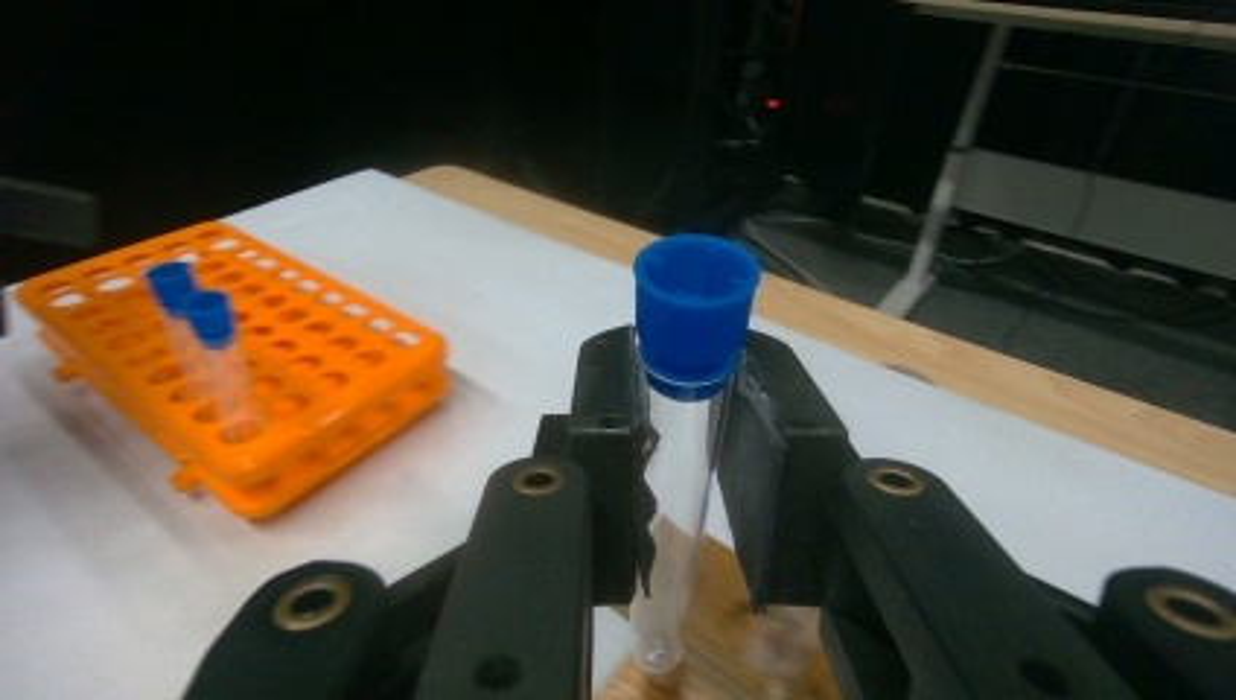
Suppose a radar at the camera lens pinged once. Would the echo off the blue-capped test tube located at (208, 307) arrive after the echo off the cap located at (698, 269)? yes
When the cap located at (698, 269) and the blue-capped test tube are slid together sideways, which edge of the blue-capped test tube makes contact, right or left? right
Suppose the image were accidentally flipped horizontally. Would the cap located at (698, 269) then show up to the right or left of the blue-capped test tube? left
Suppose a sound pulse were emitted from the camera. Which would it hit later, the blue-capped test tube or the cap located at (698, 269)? the blue-capped test tube
